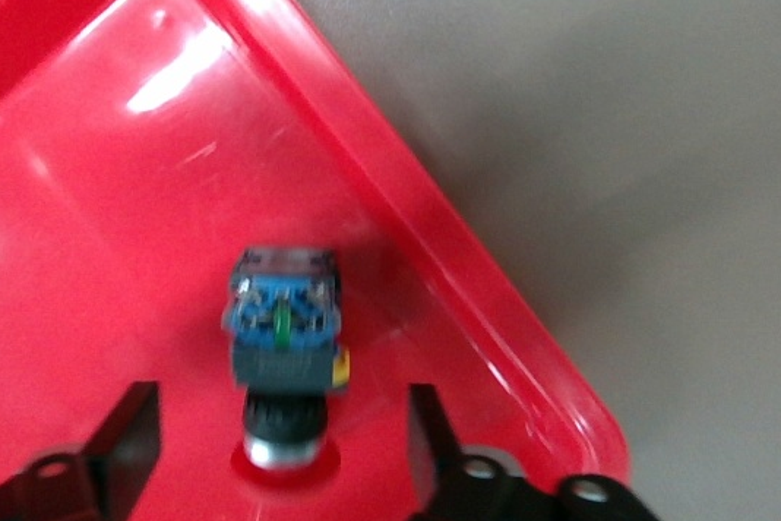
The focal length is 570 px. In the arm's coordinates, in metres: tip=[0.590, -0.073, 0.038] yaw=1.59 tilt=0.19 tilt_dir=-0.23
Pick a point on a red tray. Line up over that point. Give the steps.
Red tray: pixel (111, 109)
Where the gripper would land: (288, 376)
Error right in the image ≈ -0.059 m
Error up in the image ≈ 0.081 m
Image right, in the arm's axes = (cos(yaw), sin(yaw)) = (cos(1.59), sin(1.59)) = (-0.019, 1.000)
Image up, in the arm's axes = (-sin(yaw), cos(yaw)) = (-1.000, -0.019)
Move = error right · image right + error up · image up = -0.059 · (-0.019, 1.000) + 0.081 · (-1.000, -0.019) = (-0.080, -0.061) m
New position = tip + move = (0.590, -0.073) + (-0.080, -0.061) = (0.510, -0.134) m
Distance to move = √((-0.080)² + (-0.061)²) = 0.101 m
Lined up before moving (within 0.02 m)? 0.101 ≥ 0.02, so no
